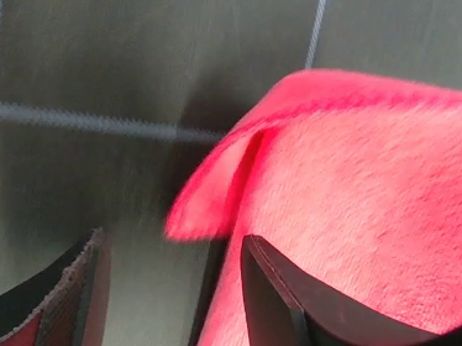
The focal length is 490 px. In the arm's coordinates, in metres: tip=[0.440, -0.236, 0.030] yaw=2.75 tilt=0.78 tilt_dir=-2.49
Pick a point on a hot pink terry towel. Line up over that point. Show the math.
Hot pink terry towel: at (426, 200)
Spot straight below the gripper: (156, 231)
Gap right in the picture ≈ 0.091 m
Gap up in the picture ≈ 0.007 m
Picture right, in the arm's axes = (cos(yaw), sin(yaw)) = (cos(2.75), sin(2.75)) = (-0.924, 0.382)
Picture up, in the arm's axes = (-sin(yaw), cos(yaw)) = (-0.382, -0.924)
Move = gap right · picture right + gap up · picture up = 0.091 · (-0.924, 0.382) + 0.007 · (-0.382, -0.924) = (-0.087, 0.028) m
New position = tip + move = (0.440, -0.236) + (-0.087, 0.028) = (0.353, -0.208) m
Length of the move = √((-0.087)² + 0.028²) = 0.091 m
Lined up before moving (within 0.02 m)? 0.091 ≥ 0.02, so no
